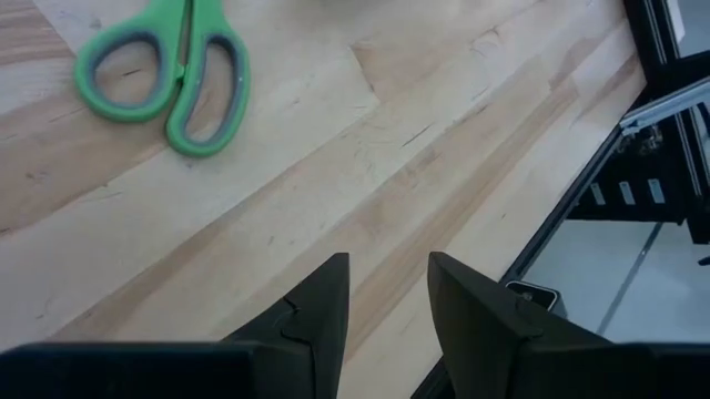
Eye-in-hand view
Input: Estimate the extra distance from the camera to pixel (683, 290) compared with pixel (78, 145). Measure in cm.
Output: 260.6
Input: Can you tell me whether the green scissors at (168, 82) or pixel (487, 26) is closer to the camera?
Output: green scissors at (168, 82)
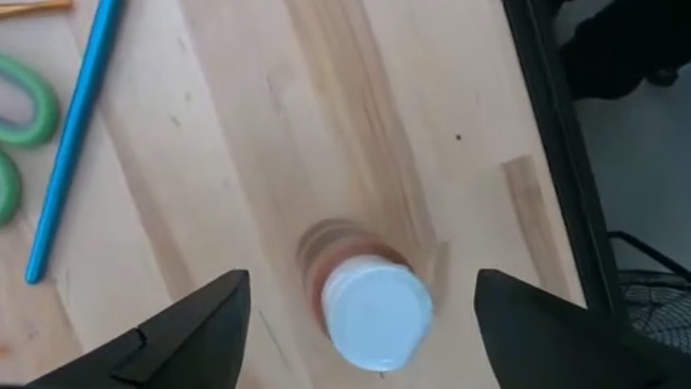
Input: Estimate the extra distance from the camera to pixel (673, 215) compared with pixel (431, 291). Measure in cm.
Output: 94.4
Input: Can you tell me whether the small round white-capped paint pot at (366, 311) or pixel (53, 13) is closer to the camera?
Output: small round white-capped paint pot at (366, 311)
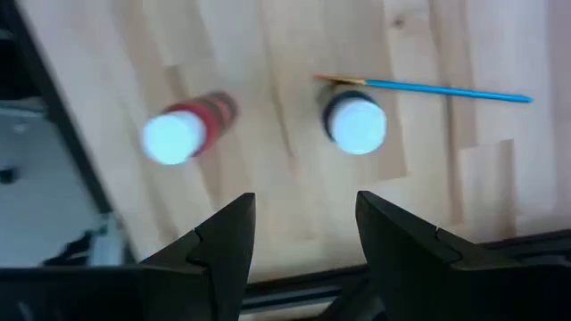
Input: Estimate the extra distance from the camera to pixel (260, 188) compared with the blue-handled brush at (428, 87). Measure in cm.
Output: 3.8
